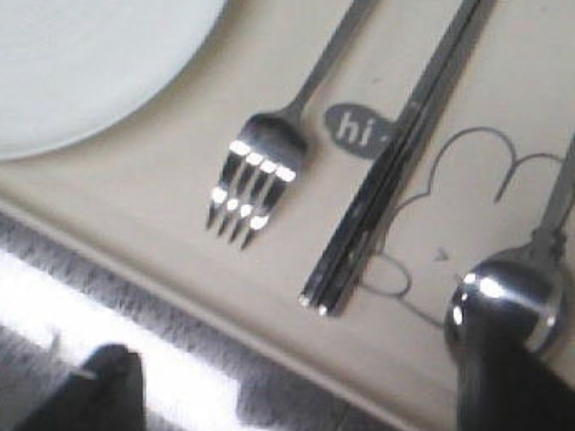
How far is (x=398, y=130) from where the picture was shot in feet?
0.927

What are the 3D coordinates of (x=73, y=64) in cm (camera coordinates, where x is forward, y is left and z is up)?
(29.5, 7.7, 5.5)

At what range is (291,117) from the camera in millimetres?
282

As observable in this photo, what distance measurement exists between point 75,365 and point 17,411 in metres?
0.025

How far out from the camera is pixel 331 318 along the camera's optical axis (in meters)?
0.281

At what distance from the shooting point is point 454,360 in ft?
0.898

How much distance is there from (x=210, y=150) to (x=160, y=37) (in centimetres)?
4.4

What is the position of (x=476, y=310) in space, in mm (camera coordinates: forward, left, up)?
(271, -62, -31)

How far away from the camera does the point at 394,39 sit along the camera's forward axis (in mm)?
291

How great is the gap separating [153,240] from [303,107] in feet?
0.231

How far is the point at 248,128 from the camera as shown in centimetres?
27.6

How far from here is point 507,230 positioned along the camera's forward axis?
281mm

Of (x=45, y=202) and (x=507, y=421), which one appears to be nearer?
(x=507, y=421)

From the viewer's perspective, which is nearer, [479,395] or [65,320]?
[479,395]

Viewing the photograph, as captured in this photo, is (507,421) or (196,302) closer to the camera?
(507,421)

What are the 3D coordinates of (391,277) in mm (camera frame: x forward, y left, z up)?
(282, -36, -21)

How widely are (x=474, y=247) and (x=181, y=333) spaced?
0.346 ft

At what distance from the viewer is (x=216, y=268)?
0.287 meters

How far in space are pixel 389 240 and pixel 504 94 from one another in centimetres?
6.5

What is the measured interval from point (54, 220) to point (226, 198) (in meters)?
0.062

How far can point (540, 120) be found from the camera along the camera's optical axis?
284 millimetres
